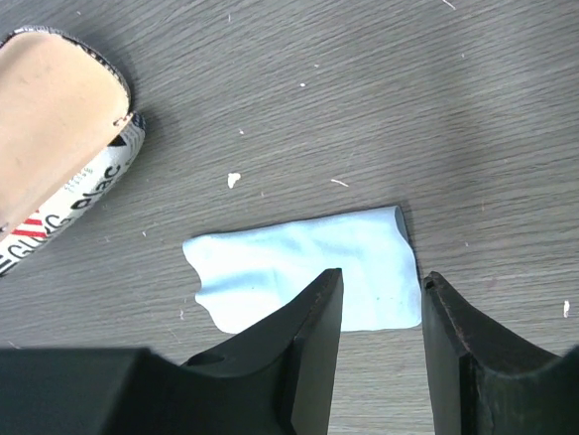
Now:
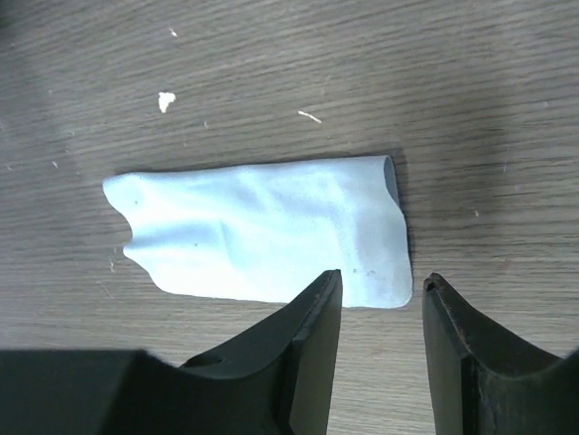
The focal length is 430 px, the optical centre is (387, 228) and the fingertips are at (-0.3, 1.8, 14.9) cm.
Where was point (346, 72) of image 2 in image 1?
[364, 150]
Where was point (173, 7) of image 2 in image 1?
[242, 115]
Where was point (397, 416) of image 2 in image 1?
[420, 429]
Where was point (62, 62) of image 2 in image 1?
[159, 157]
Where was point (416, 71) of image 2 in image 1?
[414, 144]
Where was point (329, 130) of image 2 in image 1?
[354, 191]
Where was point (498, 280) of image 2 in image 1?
[488, 296]
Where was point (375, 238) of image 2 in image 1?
[393, 270]
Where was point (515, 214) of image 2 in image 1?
[494, 241]
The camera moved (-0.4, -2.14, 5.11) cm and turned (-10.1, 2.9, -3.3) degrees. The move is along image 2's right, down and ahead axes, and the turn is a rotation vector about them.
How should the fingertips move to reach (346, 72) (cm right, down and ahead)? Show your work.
In image 1: (364, 150)
Lens distortion: small
Corrected for the turn = (364, 150) rotated by (10.1, -2.9, 3.3) degrees = (347, 66)
Parallax in y = 66 - 72 = -6 px, too small to triangulate
Depth ≈ 14.7 cm
Right of the camera = (x - centre x) * depth / focal length = (346 - 387) * 14.7 / 430 = -1.4 cm
Down from the camera = (y - centre y) * depth / focal length = (72 - 228) * 14.7 / 430 = -5.3 cm
From the fingertips = (right, down, depth) - fingertips = (-1.4, -5.3, 14.7) - (-0.3, 1.8, 14.9) = (-1.1, -7.1, -0.2) cm
Between the fingers? no
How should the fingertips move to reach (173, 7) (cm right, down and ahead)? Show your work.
In image 1: (242, 115)
Lens distortion: small
Corrected for the turn = (242, 115) rotated by (10.1, -2.9, 3.3) degrees = (216, 16)
Parallax in x = 216 - 173 = 43 px
Pixels from centre = 216 - 387 = -171 px
Depth = (focal length * move right - pixels from centre * move ahead) / parallax = (430 * (-0.4) - (-171) * 5.11) / 43 = (-172 - (-873.81)) / 43 = 701.81 / 43 = 16.3 cm
Right of the camera ≈ -8.2 cm
Down from the camera ≈ -8.5 cm
From the fingertips = (right, down, depth) - fingertips = (-8.2, -8.5, 16.3) - (-0.3, 1.8, 14.9) = (-7.9, -10.3, 1.4) cm
Between the fingers? no
